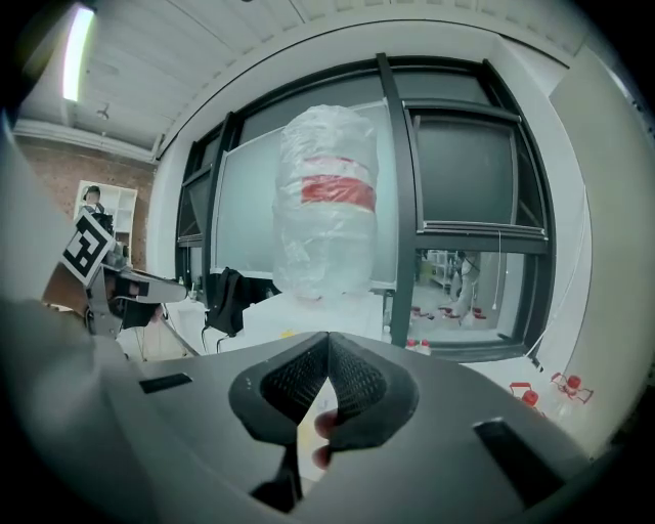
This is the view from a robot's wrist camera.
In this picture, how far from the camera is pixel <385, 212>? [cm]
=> Approximately 80.0 cm.
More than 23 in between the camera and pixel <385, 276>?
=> Yes.
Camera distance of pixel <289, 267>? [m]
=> Approximately 0.306 m.
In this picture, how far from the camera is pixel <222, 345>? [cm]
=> Approximately 82.4 cm.
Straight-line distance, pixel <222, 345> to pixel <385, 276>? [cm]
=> Approximately 112.0 cm.
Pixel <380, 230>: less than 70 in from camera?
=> Yes.
